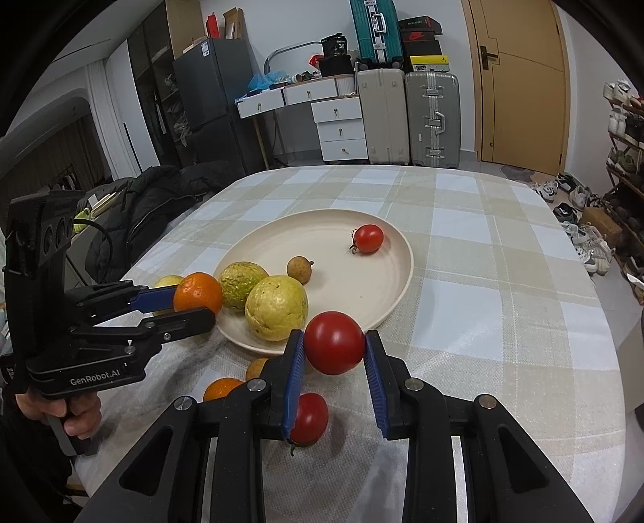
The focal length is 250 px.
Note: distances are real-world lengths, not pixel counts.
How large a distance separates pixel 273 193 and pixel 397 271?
0.330 meters

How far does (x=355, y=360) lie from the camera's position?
114 mm

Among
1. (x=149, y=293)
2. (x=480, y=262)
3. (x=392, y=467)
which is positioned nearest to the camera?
(x=392, y=467)

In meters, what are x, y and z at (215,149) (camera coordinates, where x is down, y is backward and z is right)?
(-1.268, -1.994, -1.166)

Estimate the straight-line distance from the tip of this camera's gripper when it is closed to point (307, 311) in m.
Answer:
0.070

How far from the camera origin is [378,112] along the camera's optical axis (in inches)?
57.92

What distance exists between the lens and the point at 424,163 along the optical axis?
1600 mm

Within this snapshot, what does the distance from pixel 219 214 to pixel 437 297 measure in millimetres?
415

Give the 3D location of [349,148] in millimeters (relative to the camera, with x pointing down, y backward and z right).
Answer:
(-1019, -1744, 126)

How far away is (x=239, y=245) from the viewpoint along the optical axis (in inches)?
11.00

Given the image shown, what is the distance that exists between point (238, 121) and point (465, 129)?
2038 mm

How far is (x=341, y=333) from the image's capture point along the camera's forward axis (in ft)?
0.371

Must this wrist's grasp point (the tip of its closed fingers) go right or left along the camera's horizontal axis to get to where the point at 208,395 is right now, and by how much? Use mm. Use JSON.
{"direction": "left", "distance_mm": 80}

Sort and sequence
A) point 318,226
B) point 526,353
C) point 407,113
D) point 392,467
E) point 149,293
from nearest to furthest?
point 392,467 < point 526,353 < point 149,293 < point 318,226 < point 407,113

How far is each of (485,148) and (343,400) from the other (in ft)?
8.171

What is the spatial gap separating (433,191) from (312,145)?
219.0 centimetres

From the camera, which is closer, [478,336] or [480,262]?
[478,336]

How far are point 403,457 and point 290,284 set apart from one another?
143 mm

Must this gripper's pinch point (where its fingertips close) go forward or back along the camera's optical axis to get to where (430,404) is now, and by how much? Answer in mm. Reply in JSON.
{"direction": "back", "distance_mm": 63}

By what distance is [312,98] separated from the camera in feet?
4.943

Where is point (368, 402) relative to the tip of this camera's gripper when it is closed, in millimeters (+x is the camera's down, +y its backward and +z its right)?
(47, -21, 23)

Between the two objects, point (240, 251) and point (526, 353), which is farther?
point (240, 251)

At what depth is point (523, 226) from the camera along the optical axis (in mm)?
264

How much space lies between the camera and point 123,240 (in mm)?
550

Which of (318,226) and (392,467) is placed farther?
(318,226)

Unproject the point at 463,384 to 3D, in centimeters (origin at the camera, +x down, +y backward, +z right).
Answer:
(7.5, -14.5, 9.2)

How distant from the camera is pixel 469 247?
0.249 meters
